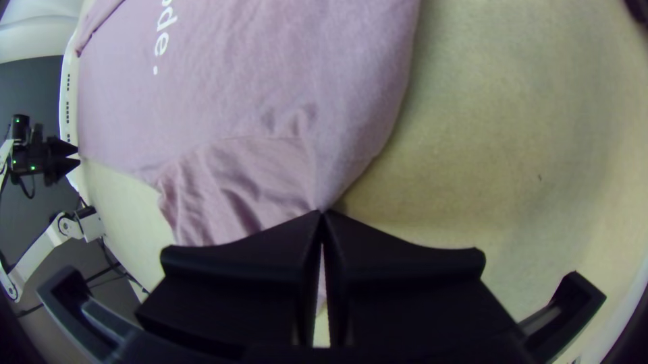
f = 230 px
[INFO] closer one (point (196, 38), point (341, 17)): point (341, 17)
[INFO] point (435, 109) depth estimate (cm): 9.1
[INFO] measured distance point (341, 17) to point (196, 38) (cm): 9.9
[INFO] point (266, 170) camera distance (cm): 12.1
